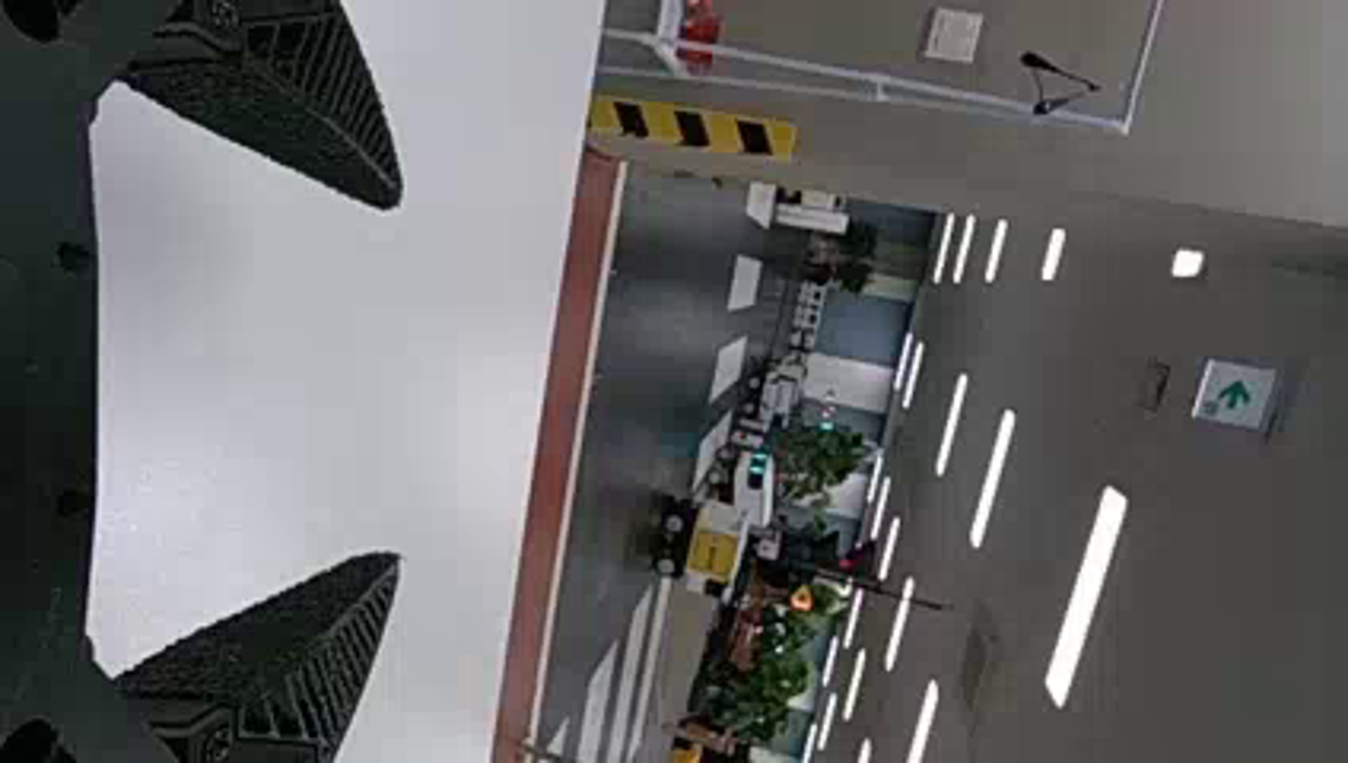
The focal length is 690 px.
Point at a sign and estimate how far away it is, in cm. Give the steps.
Pixel: (1238, 386)
Endpoints: (1229, 425), (1242, 362)
Apparent span = √((1242 - 1229)² + (425 - 362)²) = 64 px
True span ≈ 23.7 cm
Distance from the camera = focal length · true span / apparent span = 690 · 23.7 / 64 = 255.5 cm
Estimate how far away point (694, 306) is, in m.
5.224
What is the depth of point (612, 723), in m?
5.324
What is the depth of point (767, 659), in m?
10.786
